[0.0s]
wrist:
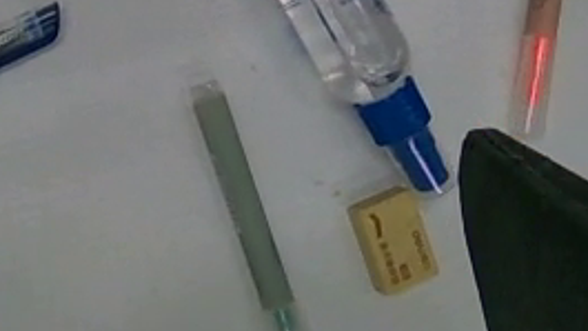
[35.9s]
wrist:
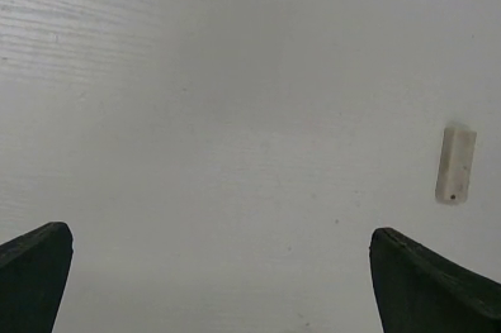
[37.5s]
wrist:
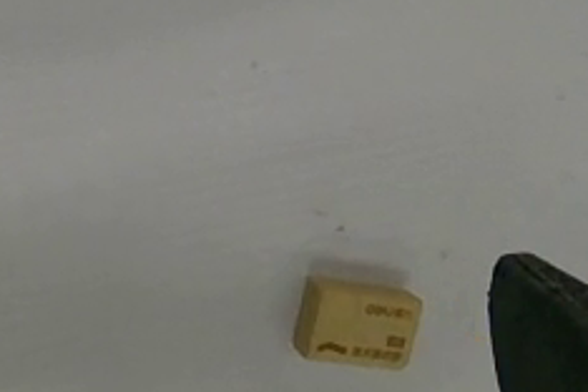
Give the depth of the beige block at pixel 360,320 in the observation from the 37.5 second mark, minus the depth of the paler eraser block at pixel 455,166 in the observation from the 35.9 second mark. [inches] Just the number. -3.2
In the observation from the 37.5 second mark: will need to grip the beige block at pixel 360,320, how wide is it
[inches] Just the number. 1.0
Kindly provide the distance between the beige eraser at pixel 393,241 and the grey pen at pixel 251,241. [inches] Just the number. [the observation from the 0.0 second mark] 2.0
